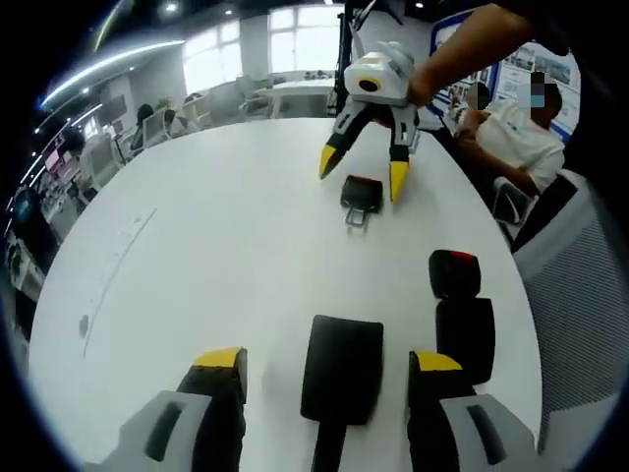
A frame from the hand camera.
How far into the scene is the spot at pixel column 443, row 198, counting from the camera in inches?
10.9 inches.

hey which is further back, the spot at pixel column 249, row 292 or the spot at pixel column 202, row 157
The spot at pixel column 202, row 157.

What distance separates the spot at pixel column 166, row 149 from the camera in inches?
20.2 inches.

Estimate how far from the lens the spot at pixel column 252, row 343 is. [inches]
6.1 inches.

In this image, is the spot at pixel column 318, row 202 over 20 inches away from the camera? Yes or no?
No.

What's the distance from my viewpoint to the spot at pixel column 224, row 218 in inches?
9.9 inches.

